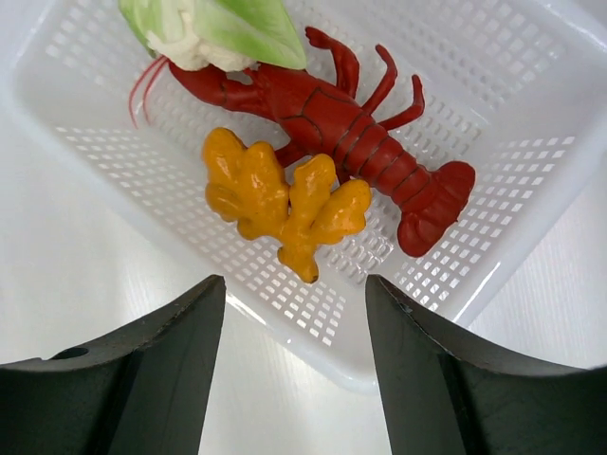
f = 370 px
1. For this image, determine the depth of the white perforated basket at column 455, row 285. Answer in meters.
~0.238m
2. Depth reading at the red lobster at column 341, row 122, in meters?
~0.260m
3. Depth reading at the point at column 169, row 259, in meters?
~0.349m
4. Is it the point at column 310, row 350 or the point at column 285, row 356 that's farther from the camera?
the point at column 285, row 356
